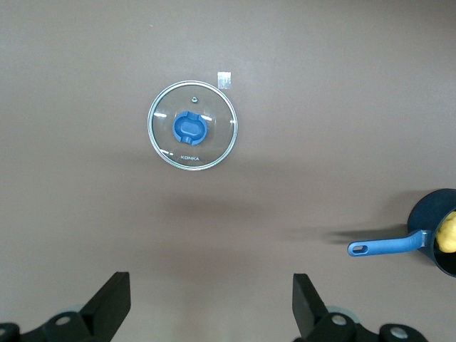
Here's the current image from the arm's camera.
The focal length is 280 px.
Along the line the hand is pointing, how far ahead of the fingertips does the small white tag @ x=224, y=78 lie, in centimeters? 37.6 cm.
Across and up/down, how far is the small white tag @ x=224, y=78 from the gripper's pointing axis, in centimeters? Left 0.2 cm, up 21.1 cm.
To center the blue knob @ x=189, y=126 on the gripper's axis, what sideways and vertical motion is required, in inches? Left 2.4 in, up 4.6 in.
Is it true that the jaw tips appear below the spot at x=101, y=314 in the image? No.
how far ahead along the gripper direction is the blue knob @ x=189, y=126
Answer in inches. 12.9 in.
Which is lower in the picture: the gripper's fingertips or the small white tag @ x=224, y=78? The gripper's fingertips.
